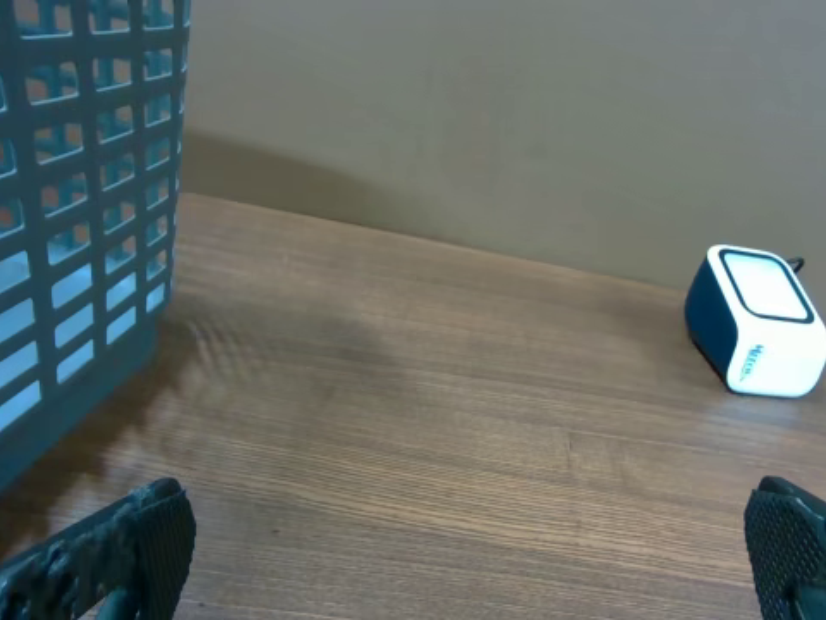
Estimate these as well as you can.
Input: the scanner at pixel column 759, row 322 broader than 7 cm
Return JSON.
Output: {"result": true}
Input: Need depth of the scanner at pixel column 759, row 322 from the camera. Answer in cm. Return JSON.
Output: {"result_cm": 46}
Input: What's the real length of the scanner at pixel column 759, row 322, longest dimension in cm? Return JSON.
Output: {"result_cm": 15}
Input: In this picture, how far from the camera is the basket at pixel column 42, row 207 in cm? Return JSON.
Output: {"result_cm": 22}
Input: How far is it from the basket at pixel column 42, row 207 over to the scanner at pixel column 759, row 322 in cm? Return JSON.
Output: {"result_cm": 47}
